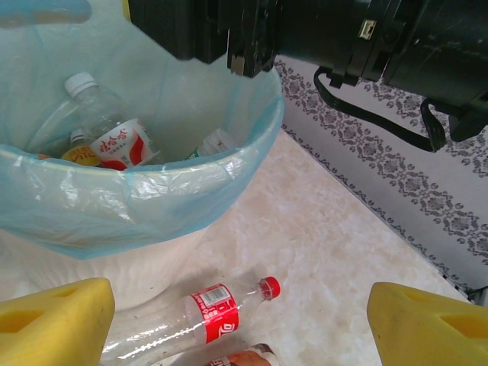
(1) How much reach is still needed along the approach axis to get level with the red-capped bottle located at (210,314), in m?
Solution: ~0.180 meters.
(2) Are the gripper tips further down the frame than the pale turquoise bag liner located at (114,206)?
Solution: Yes.
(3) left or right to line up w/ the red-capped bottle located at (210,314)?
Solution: Left.
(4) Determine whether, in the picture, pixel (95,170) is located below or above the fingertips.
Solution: Above.
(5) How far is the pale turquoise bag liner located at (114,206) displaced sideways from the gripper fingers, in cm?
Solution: Left: 6.7 centimeters.
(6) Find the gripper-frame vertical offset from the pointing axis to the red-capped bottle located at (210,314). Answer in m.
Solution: Down: 0.219 meters.
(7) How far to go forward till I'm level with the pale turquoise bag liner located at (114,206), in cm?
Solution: ~6.8 centimeters.
